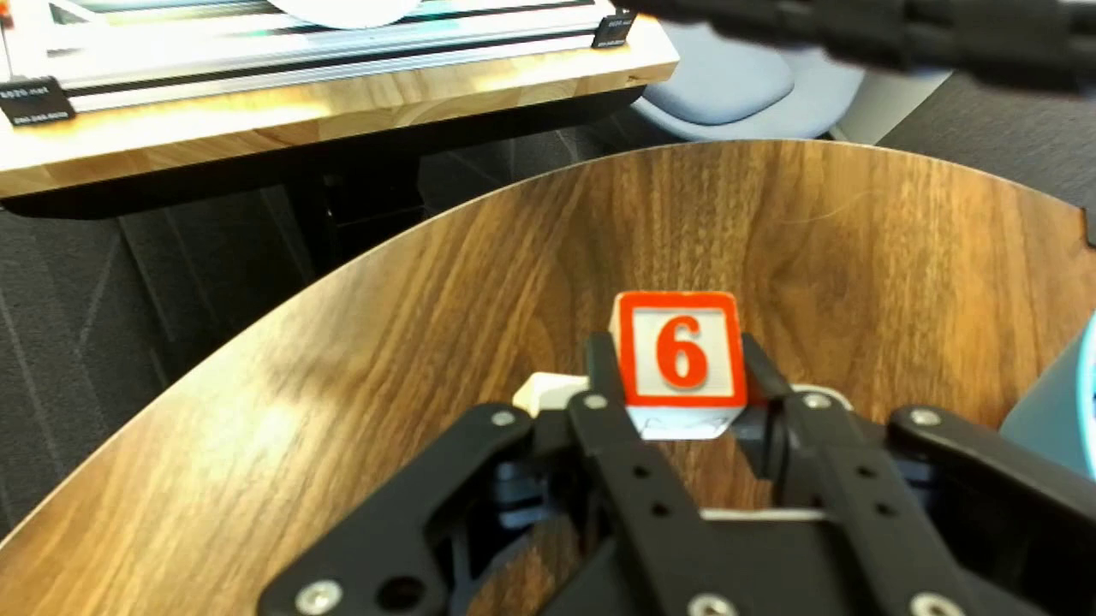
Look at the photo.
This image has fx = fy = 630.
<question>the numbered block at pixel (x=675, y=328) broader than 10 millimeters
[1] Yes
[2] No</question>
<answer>[1]</answer>
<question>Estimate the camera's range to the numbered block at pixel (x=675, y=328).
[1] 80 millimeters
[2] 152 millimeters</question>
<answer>[2]</answer>
